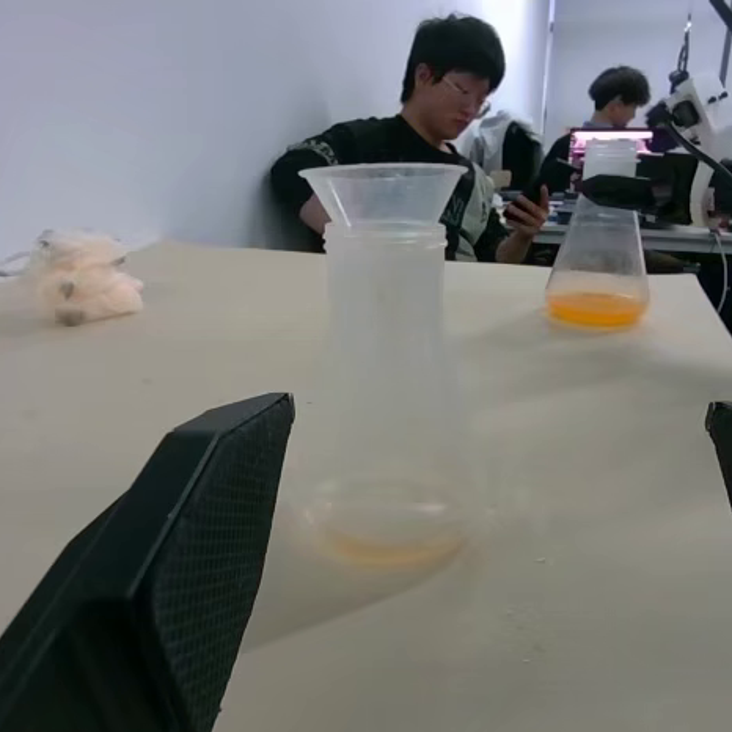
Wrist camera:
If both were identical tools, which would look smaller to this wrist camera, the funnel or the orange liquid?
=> the orange liquid
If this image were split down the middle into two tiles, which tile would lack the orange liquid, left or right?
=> left
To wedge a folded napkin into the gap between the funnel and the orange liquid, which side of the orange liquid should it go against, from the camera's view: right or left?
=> left
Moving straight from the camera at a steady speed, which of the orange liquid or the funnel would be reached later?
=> the orange liquid
